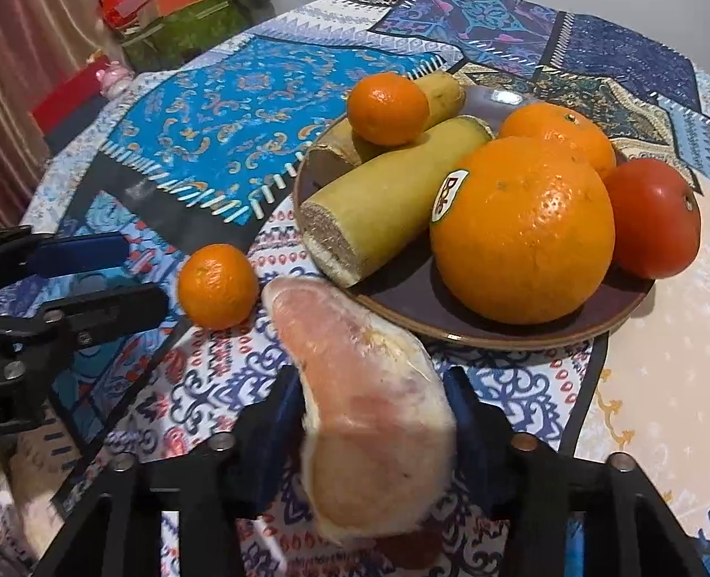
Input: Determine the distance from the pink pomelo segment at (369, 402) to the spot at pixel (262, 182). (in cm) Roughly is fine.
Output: 14cm
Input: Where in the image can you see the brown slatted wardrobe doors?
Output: I don't see any brown slatted wardrobe doors in this image.
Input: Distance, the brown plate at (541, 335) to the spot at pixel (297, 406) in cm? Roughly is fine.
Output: 8cm
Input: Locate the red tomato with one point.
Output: (654, 216)
